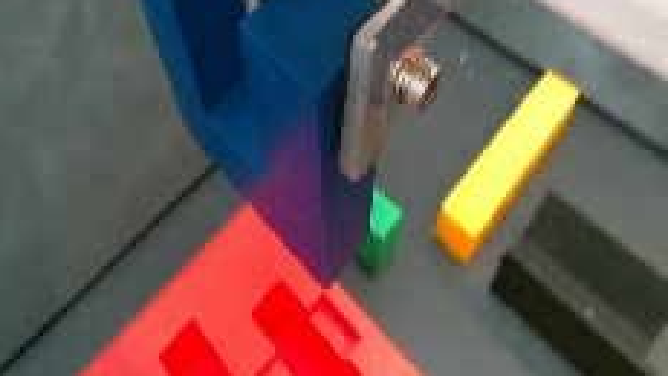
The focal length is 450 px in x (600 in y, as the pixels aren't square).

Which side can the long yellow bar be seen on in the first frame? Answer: right
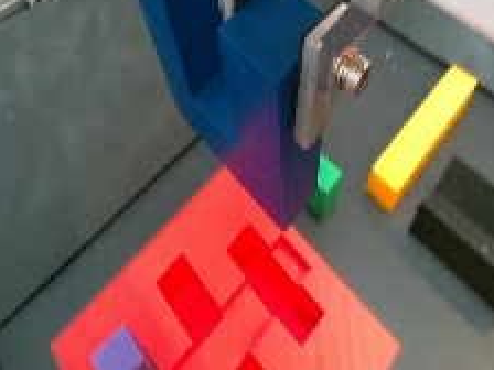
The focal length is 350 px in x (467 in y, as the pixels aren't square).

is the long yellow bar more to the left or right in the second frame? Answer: right
